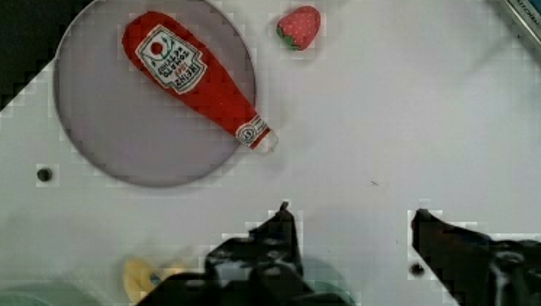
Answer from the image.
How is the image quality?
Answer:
Low, with blocky compression marks
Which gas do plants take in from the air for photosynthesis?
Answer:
Carbon dioxide
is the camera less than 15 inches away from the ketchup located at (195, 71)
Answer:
no
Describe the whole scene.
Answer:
A white surface is seen from above, with a red bottle lying partly on a round grey plate and a strawberry to the right of the plate. Dark gripper parts show along the bottom edge. Something yellow is partly in view near the bottom left.
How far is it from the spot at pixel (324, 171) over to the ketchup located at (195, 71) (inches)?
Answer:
7.9 inches
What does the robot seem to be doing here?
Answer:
Handling toy food on a table
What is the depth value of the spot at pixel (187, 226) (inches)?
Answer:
21.8 inches
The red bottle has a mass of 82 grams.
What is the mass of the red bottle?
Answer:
82 grams
